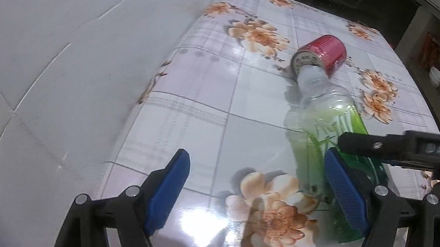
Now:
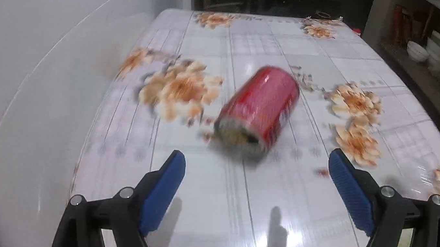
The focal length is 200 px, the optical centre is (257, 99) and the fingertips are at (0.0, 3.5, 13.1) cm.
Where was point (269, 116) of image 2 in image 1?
[330, 58]
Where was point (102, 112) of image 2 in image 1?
[195, 33]
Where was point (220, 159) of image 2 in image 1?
[289, 82]
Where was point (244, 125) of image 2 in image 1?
[317, 56]
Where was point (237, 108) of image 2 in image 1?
[312, 47]
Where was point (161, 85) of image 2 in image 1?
[244, 30]
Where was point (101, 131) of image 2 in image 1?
[197, 43]
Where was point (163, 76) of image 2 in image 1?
[245, 25]
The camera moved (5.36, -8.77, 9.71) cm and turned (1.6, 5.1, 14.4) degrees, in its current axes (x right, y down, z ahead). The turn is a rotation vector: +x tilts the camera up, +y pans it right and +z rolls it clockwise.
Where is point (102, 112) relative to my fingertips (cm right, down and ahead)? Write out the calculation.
Same point in image 1: (195, 33)
Lens distortion: too large to triangulate
Estimated depth ≈ 20.9 cm
Right of the camera ≈ -21.1 cm
Down from the camera ≈ 1.7 cm
From the fingertips = (right, down, depth) − fingertips = (-21.1, 1.7, 20.9) − (0.0, 3.5, 13.1) = (-21.1, -1.8, 7.8) cm
If I closed now, would that point be between the fingertips? no
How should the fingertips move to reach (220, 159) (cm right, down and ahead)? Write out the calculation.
Same point in image 1: (289, 82)
Lens distortion: small
Without the rotation = (289, 82) rotated by (-1.6, -5.1, -14.4) degrees = (267, 83)
Parallax in y = 83 − 159 = -76 px
Pixels from centre = 83 − 99 = -16 px
Depth = (focal length × move down − pixels from centre × move ahead) ÷ parallax = (200 × (-8.77) − (-16) × 9.71) ÷ (-76) = (-1754 − (-155.36)) ÷ (-76) = -1598.64 ÷ (-76) = 21.0 cm
Right of the camera ≈ -4.2 cm
Down from the camera ≈ 6.6 cm
From the fingertips = (right, down, depth) − fingertips = (-4.2, 6.6, 21.0) − (0.0, 3.5, 13.1) = (-4.2, 3.1, 7.9) cm
If I closed now, would that point be between the fingertips? no
